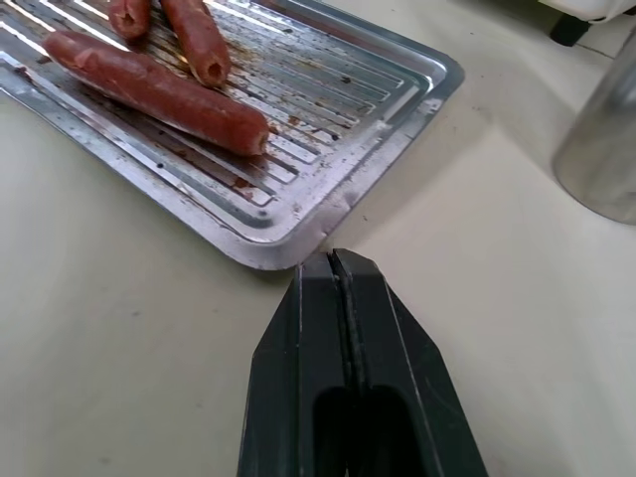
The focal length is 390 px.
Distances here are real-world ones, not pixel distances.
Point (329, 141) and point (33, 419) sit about 12 cm from each other.
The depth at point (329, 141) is 15 cm.
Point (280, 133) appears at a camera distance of 15 cm.
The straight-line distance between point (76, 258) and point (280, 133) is 8 cm.
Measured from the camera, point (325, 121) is 16 cm away.
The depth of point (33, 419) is 9 cm.
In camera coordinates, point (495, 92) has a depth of 20 cm.
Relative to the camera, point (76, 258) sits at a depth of 11 cm.
